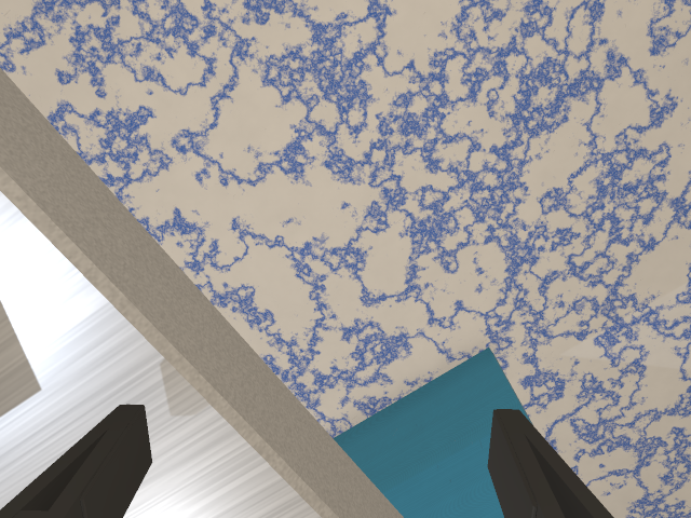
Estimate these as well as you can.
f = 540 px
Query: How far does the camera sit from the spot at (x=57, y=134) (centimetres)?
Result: approx. 11.6 cm
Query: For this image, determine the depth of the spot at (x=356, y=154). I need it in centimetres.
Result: approx. 82.5 cm
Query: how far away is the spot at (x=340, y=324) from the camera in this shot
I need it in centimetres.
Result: approx. 93.6 cm
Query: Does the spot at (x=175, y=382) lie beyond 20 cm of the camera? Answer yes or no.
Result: no
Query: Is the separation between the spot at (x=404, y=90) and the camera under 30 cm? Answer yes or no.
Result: no
